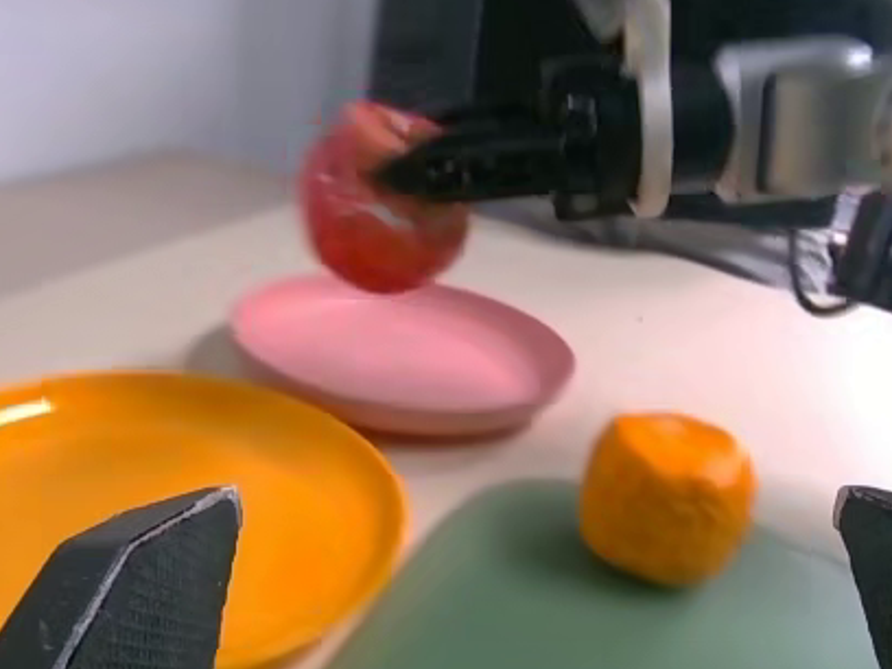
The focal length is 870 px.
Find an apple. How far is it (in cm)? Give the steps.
Pixel: (381, 243)
Edges: (345, 110), (412, 288)
Apparent span = √((412 - 345)² + (288 - 110)²) = 190 px
Real span ≈ 7.8 cm
Depth = focal length × real span / apparent span = 870 × 7.8 / 190 = 35.7 cm
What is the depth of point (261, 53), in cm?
98.1
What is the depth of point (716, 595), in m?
0.339
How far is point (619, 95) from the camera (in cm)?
32.0
